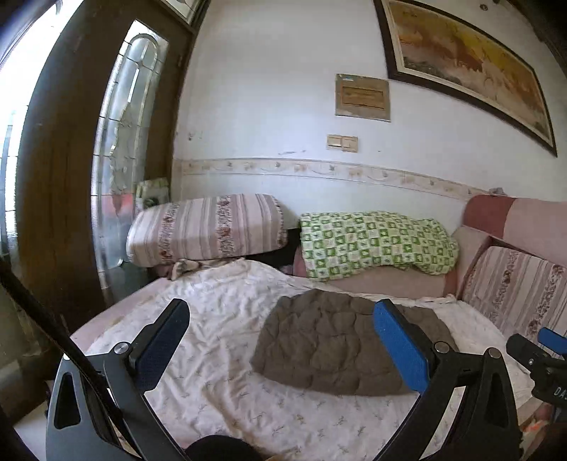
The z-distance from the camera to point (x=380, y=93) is 95.7 centimetres.
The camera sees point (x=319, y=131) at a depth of 108.7 centimetres.
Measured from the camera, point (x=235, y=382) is 37.3 centimetres away.
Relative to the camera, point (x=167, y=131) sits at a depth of 110.9 centimetres.
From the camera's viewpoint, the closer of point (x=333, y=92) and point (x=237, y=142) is point (x=333, y=92).
